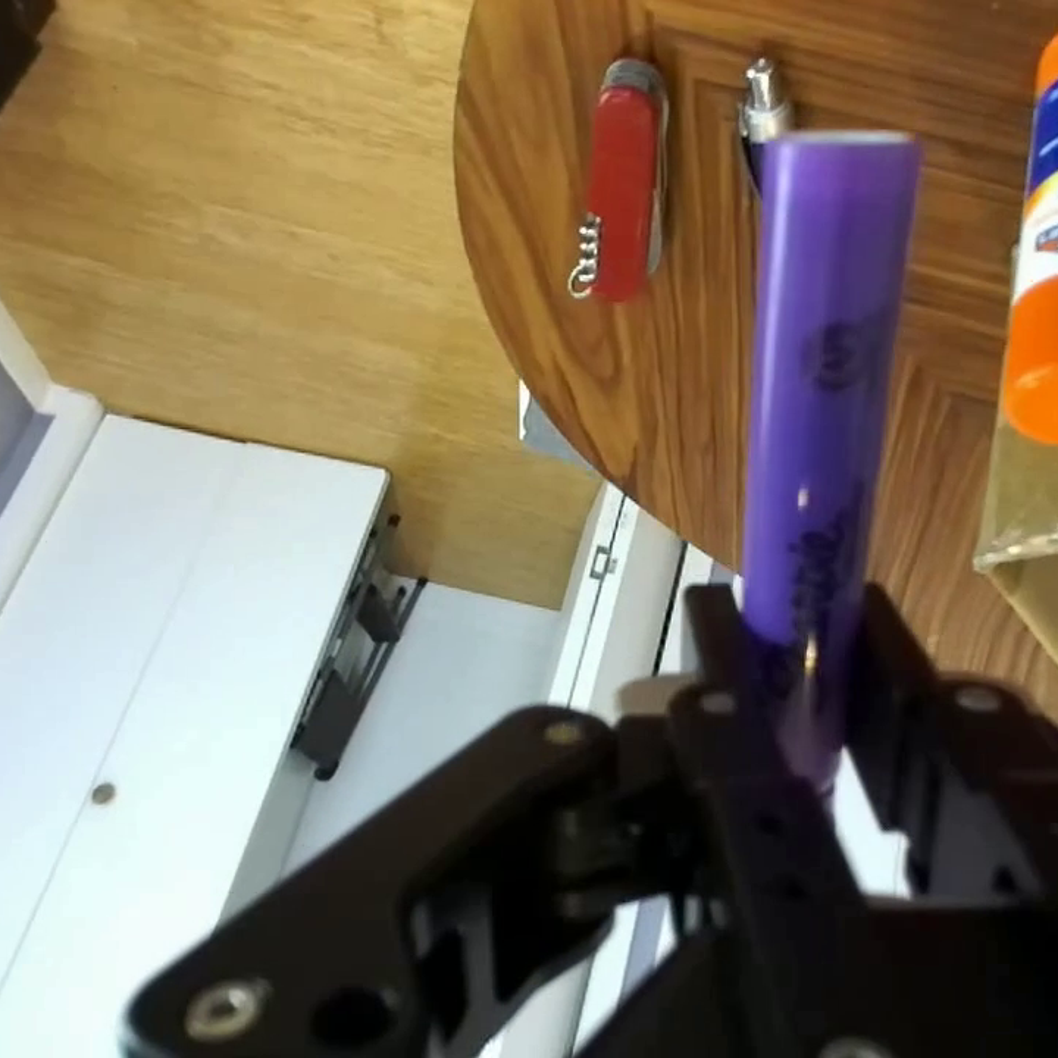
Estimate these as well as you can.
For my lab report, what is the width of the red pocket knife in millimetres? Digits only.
22
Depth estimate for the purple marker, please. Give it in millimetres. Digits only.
124
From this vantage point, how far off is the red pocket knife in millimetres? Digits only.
319
